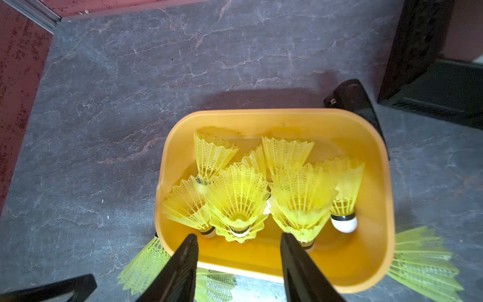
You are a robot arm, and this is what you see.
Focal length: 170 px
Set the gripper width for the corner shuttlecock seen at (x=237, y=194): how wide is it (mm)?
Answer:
62 mm.
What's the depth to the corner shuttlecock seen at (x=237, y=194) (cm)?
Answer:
18.6 cm.
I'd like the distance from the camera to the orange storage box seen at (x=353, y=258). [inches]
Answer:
7.0 in.
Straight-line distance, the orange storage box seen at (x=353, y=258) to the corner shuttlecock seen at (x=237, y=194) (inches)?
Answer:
5.4 in.
